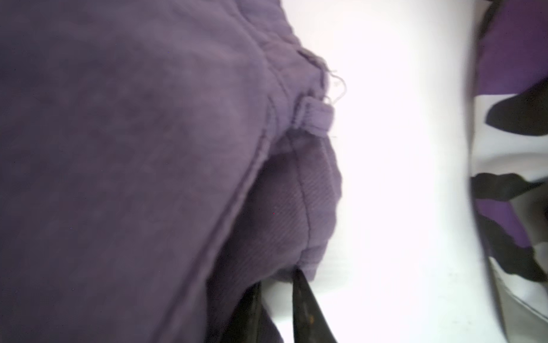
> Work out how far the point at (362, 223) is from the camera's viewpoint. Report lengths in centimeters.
Around 11.3 cm.
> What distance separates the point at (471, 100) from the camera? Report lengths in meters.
Around 0.134 m.
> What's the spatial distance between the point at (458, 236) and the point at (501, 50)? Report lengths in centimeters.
Around 11.2 cm.
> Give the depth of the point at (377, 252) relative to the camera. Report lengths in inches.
Around 4.4 in.
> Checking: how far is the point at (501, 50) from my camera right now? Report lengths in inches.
Around 4.8 in.
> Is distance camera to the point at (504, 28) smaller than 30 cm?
Yes.
